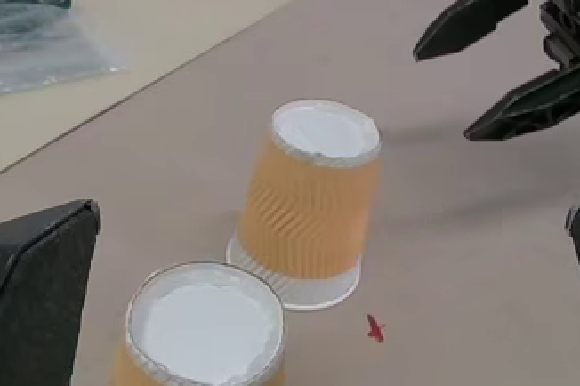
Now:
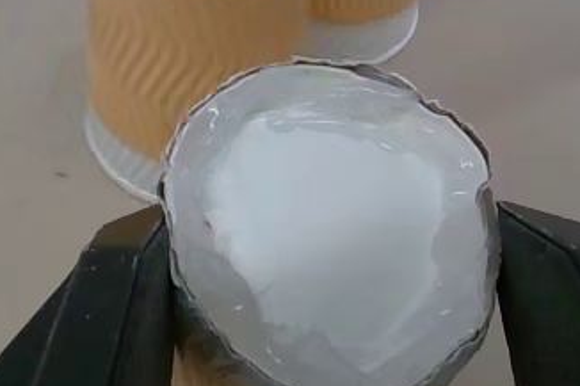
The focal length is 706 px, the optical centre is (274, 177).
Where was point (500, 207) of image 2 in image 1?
on the gripper
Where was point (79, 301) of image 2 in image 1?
on the gripper
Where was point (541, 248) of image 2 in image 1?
on the gripper
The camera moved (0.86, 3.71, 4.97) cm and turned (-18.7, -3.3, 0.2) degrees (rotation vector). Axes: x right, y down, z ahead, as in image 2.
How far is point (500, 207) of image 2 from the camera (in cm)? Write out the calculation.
In image 1: it moves with the camera, so can't triangulate
Depth: about 10.1 cm
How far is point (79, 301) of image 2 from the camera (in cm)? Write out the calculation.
In image 1: it moves with the camera, so can't triangulate
Depth: about 7.2 cm
